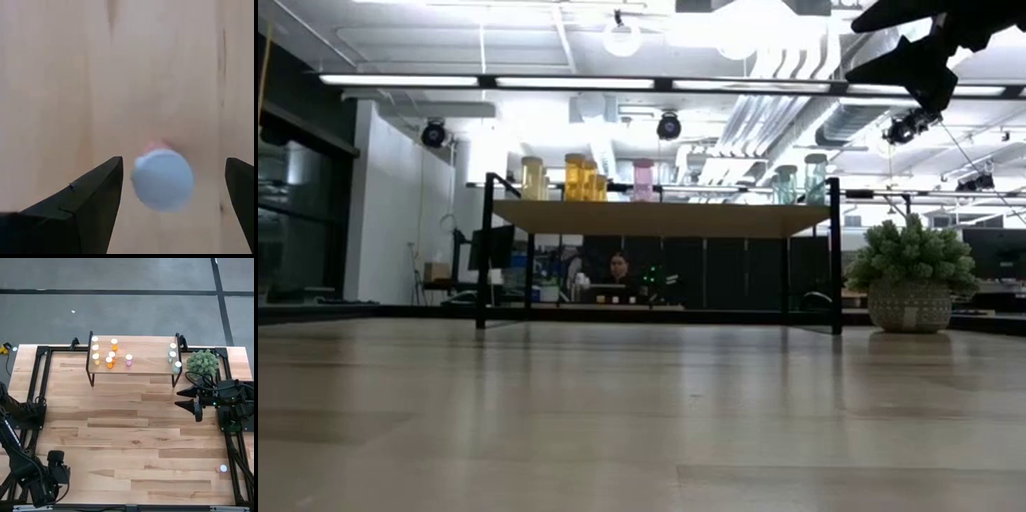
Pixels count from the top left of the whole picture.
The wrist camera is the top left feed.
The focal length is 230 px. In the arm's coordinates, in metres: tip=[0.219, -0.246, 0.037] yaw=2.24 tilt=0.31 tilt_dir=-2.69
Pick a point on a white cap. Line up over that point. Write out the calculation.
White cap: at (162, 180)
Going straight down, the gripper lands at: (179, 168)
Offset right in the image: about -0.008 m
Offset up in the image: about -0.002 m
Image right, in the arm's axes = (cos(yaw), sin(yaw)) = (cos(2.24), sin(2.24)) = (-0.620, 0.784)
Image up, in the arm's axes = (-sin(yaw), cos(yaw)) = (-0.784, -0.620)
Move = offset right * image right + offset up * image up = -0.008 * (-0.620, 0.784) + (-0.002) * (-0.784, -0.620) = (0.007, -0.005) m
Target = tip + move = (0.219, -0.246) + (0.007, -0.005) = (0.226, -0.251) m
Length of the move = sqrt(0.007^2 + (-0.005)^2) = 0.009 m
Lined up before moving (within 0.02 m)? 0.009 < 0.02, so yes
